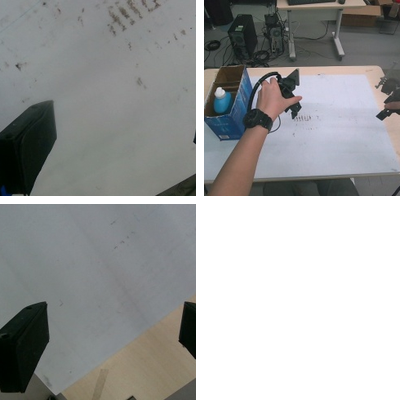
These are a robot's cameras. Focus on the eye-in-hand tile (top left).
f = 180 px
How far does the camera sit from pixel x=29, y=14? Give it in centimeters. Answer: Roughly 19.9 cm
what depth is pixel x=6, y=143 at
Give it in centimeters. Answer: Roughly 6.4 cm
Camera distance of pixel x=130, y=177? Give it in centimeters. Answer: Roughly 25.4 cm
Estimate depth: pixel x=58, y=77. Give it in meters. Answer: Roughly 0.217 m
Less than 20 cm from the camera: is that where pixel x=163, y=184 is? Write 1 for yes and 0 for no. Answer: 0
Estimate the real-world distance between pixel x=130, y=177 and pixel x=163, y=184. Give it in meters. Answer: Roughly 0.051 m
